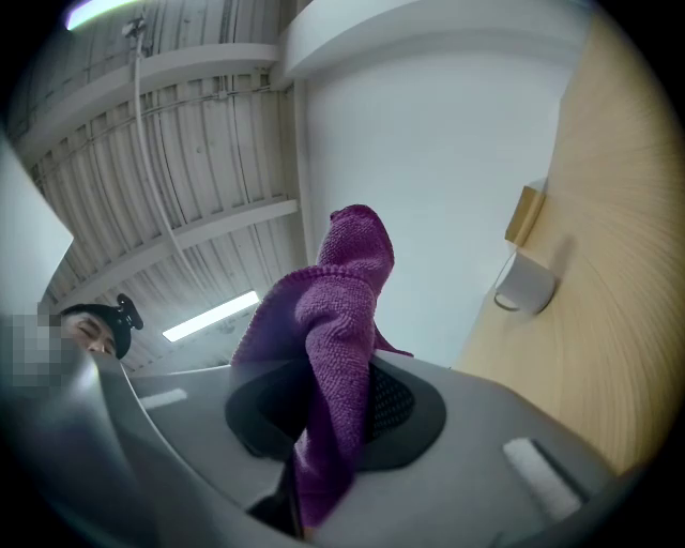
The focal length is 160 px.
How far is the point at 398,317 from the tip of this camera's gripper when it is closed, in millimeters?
1400

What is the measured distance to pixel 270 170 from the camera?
5.084 ft

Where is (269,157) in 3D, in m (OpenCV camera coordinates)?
(-0.772, -1.186, 1.464)

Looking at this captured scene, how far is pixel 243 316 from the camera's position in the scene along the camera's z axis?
235.7 cm

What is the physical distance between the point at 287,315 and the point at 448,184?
913 millimetres

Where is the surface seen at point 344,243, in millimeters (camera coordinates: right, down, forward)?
(2, -15, 98)

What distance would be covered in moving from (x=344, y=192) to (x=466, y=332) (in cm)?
136.5

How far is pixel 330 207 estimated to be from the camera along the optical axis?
1474 millimetres

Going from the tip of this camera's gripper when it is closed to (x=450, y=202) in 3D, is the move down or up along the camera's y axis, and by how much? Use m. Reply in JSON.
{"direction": "up", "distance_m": 0.382}

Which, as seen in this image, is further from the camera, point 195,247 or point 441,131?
point 195,247

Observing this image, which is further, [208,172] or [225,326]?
[225,326]

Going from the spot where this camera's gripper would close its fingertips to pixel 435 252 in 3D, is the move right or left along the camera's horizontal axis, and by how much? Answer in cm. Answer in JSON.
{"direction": "right", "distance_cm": 55.8}

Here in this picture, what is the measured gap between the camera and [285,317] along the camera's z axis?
0.084 meters

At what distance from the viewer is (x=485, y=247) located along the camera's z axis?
0.633 meters

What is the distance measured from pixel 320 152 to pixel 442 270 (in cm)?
134.8

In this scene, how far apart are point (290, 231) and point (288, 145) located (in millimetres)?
1084

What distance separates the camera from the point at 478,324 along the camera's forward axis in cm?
49.3

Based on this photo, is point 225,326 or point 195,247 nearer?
point 195,247

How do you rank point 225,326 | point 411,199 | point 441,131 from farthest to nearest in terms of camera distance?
point 225,326 → point 411,199 → point 441,131

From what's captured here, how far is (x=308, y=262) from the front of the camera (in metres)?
2.133

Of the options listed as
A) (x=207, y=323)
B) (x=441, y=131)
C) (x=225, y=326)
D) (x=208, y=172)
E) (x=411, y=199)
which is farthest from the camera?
(x=225, y=326)

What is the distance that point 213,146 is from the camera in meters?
1.066

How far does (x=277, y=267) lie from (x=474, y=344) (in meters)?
2.344

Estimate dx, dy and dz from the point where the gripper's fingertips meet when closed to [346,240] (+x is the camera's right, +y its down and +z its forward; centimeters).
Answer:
(1.0, -7.0, -0.8)

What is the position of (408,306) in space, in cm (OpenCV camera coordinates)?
(53.3, 30.6, 121.3)

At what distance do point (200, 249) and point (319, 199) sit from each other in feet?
4.730

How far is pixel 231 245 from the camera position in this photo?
1712mm
